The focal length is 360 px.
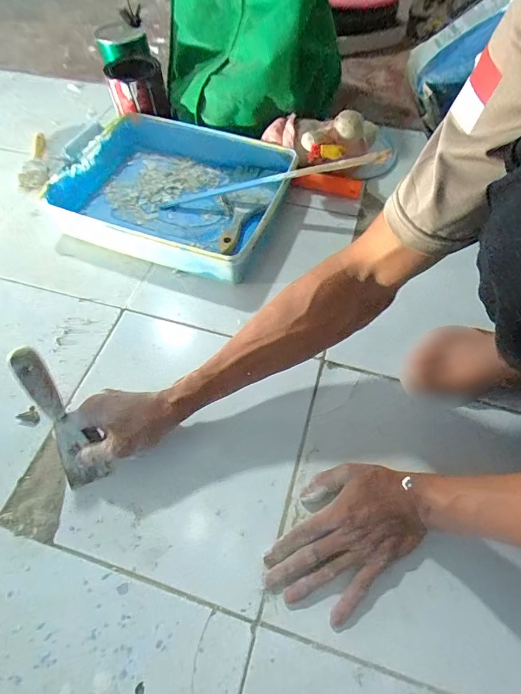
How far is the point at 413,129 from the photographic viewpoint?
76.0 centimetres

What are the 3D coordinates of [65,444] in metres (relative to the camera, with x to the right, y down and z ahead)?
(-0.213, 0.106, 0.391)

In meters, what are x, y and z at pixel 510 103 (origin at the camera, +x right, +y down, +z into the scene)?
(0.146, -0.142, 0.209)

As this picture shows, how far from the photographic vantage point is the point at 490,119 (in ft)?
0.729

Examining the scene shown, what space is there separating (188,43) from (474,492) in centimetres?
88.8

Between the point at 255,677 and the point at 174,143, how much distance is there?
797 mm

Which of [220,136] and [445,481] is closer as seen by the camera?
[445,481]

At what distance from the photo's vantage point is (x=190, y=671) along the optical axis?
33.1cm

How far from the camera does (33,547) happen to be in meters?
0.382

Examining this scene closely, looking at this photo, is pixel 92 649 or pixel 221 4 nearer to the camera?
pixel 92 649

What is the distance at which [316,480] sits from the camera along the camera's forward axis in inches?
15.36

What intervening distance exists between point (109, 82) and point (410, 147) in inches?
24.15

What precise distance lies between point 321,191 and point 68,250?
45.2 cm

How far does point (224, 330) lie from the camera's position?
1.703ft

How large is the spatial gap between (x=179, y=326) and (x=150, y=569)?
0.985 ft

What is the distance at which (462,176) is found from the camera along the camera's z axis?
24.4 cm

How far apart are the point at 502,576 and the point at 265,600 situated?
0.842 feet

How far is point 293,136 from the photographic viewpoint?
617 millimetres

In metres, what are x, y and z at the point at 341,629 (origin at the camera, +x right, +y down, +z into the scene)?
(0.079, 0.273, 0.345)

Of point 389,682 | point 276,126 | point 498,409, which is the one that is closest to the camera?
point 389,682

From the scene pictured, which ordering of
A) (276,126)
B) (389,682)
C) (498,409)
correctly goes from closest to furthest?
(389,682) < (498,409) < (276,126)

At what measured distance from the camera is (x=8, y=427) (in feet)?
1.454

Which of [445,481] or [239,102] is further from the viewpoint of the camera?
[239,102]
